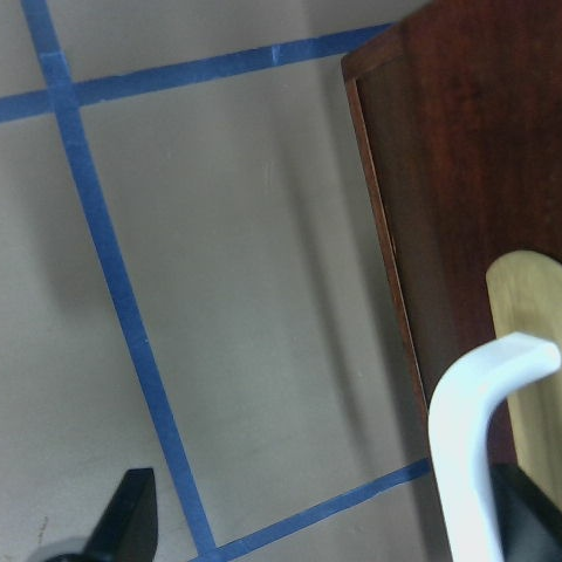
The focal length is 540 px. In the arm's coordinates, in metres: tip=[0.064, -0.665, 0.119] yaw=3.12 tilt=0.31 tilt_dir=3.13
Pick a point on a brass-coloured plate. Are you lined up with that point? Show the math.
Brass-coloured plate: at (537, 299)
Going straight down, the gripper lands at: (227, 372)
Error right in the picture ≈ 0.065 m
Error up in the picture ≈ 0.051 m
Picture right, in the arm's axes = (cos(yaw), sin(yaw)) = (cos(3.12), sin(3.12)) = (-1.000, 0.022)
Picture up, in the arm's axes = (-sin(yaw), cos(yaw)) = (-0.022, -1.000)
Move = error right * picture right + error up * picture up = 0.065 * (-1.000, 0.022) + 0.051 * (-0.022, -1.000) = (-0.066, -0.050) m
Target = tip + move = (0.064, -0.665) + (-0.066, -0.050) = (-0.002, -0.715) m
Distance to move = sqrt((-0.066)^2 + (-0.050)^2) = 0.083 m
Lined up (within 0.02 m)? 0.083 >= 0.02, so no
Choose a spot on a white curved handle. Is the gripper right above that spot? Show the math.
White curved handle: at (518, 360)
Going straight down, the gripper lands at: (227, 372)
Error right in the picture ≈ 0.053 m
Error up in the picture ≈ 0.035 m
Picture right, in the arm's axes = (cos(yaw), sin(yaw)) = (cos(3.12), sin(3.12)) = (-1.000, 0.022)
Picture up, in the arm's axes = (-sin(yaw), cos(yaw)) = (-0.022, -1.000)
Move = error right * picture right + error up * picture up = 0.053 * (-1.000, 0.022) + 0.035 * (-0.022, -1.000) = (-0.054, -0.034) m
Target = tip + move = (0.064, -0.665) + (-0.054, -0.034) = (0.010, -0.699) m
Distance to move = sqrt((-0.054)^2 + (-0.034)^2) = 0.064 m
Lined up (within 0.02 m)? 0.064 >= 0.02, so no
